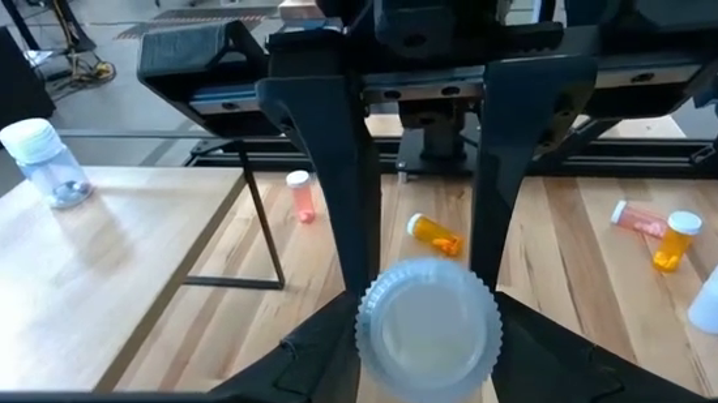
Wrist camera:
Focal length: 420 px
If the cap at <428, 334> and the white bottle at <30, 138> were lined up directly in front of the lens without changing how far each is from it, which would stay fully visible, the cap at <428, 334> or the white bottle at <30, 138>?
the cap
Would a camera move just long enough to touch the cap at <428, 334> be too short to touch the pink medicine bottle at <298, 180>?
yes
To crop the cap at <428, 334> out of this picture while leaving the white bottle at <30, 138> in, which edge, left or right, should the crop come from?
right
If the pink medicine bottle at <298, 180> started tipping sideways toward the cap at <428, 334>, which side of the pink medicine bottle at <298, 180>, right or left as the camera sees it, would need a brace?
right
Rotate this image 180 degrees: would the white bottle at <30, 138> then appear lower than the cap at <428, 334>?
yes
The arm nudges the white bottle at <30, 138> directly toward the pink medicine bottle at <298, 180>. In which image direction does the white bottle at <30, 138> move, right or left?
right
